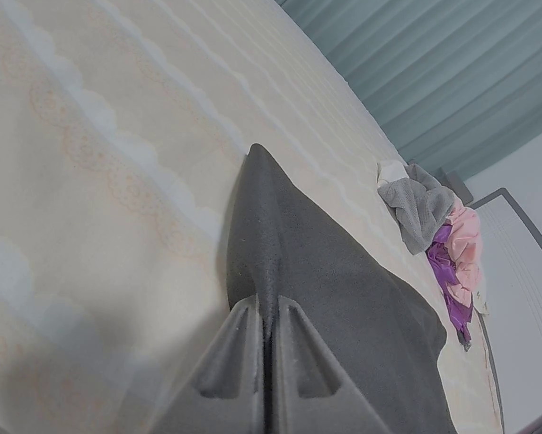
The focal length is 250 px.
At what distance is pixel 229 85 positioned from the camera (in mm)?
198

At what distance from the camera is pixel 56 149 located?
3.06 inches

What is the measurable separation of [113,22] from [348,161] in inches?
13.29

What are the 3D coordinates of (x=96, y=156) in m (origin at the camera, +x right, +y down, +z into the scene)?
(-0.077, -0.024, 0.091)

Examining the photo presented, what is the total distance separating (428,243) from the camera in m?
0.392

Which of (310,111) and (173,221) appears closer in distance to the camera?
(173,221)

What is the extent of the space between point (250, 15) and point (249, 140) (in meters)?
0.387

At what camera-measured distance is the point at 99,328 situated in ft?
0.229

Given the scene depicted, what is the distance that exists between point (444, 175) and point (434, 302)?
148.0 centimetres

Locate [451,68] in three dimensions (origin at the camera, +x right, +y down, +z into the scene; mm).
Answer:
(1078, -828, 1066)

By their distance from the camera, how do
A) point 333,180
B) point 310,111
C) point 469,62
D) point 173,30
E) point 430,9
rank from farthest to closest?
point 469,62 → point 430,9 → point 310,111 → point 333,180 → point 173,30

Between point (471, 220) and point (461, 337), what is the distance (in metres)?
0.268

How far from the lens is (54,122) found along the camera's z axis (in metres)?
0.079

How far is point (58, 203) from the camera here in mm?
74

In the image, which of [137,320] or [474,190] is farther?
[474,190]

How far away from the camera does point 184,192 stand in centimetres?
12.0

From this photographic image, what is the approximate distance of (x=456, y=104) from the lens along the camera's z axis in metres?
1.187

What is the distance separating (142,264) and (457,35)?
172.5cm

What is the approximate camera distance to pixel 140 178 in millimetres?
104

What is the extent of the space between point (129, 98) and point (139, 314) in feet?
0.364

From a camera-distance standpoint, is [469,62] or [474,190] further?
[474,190]

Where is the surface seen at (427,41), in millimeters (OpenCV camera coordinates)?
(907, -959, 1019)

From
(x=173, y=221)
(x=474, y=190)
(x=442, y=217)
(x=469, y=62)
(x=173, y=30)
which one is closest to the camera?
(x=173, y=221)
